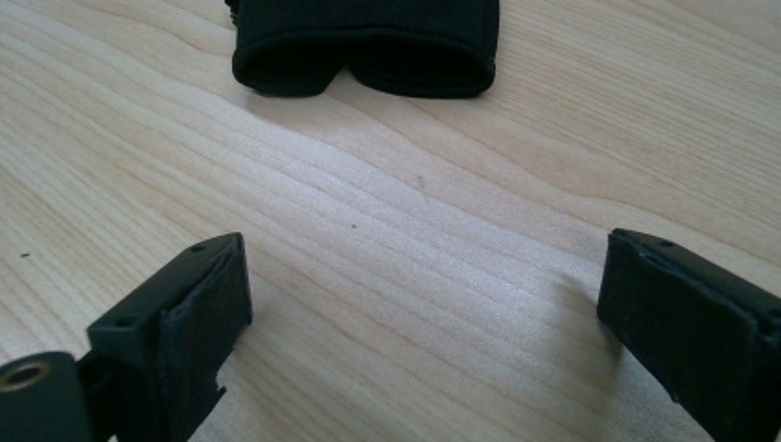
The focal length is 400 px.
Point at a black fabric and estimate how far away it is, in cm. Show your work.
Pixel: (334, 37)
Endpoints: (236, 48), (494, 48)
Apparent size = 494 - 236 = 258 px
Real size ≈ 8.1 cm
Depth = focal length * real size / apparent size = 400 * 8.1 / 258 = 12.6 cm
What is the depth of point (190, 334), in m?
0.06
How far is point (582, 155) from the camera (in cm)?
12.3
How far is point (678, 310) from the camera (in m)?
0.07
